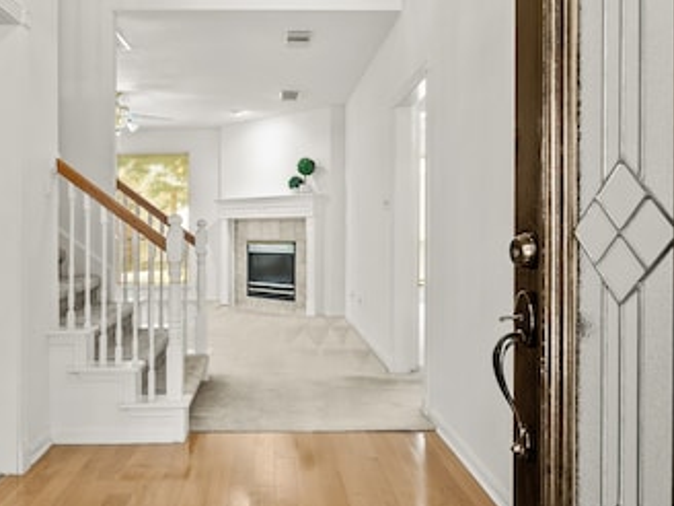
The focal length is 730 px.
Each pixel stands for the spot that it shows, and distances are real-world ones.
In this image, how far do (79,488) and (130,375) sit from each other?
29.2 inches

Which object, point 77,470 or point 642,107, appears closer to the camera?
point 642,107

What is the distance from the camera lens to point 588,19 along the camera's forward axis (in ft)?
3.43

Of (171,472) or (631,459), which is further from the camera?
(171,472)

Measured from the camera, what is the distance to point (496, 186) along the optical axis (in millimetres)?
3028

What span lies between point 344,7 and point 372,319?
9.62 ft

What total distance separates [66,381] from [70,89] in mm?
2147

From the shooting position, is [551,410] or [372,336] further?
[372,336]

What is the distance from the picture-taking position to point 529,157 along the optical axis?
1181 millimetres

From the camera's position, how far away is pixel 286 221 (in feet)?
32.2

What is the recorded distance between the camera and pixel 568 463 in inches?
43.1

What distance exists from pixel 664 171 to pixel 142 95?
25.0 ft

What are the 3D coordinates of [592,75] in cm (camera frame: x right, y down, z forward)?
(35, -25, 104)

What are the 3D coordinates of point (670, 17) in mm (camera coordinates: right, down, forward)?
(387, -275, 879)

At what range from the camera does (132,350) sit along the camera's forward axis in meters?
3.97

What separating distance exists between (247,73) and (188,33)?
4.86 feet

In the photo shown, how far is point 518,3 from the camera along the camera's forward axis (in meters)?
1.25

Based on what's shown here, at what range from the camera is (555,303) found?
3.58 feet

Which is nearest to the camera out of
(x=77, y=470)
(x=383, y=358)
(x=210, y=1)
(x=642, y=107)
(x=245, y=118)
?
(x=642, y=107)

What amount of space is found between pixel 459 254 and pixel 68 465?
2132 mm

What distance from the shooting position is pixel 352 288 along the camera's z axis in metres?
8.28

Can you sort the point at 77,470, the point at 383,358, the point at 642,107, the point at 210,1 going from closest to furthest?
1. the point at 642,107
2. the point at 77,470
3. the point at 210,1
4. the point at 383,358

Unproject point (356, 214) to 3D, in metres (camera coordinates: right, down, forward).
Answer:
(0.19, -0.41, 7.81)
